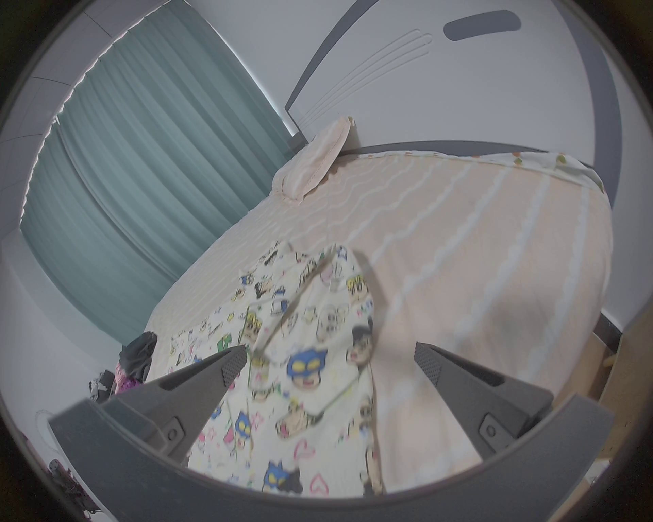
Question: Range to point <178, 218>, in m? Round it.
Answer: 1.23 metres

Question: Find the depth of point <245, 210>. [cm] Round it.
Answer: 147 centimetres

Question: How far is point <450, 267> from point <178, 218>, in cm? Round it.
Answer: 182 centimetres

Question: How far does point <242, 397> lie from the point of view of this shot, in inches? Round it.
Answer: 7 inches

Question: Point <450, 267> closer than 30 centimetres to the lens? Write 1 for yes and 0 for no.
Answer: 1

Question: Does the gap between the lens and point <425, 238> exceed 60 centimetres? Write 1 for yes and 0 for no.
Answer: 0

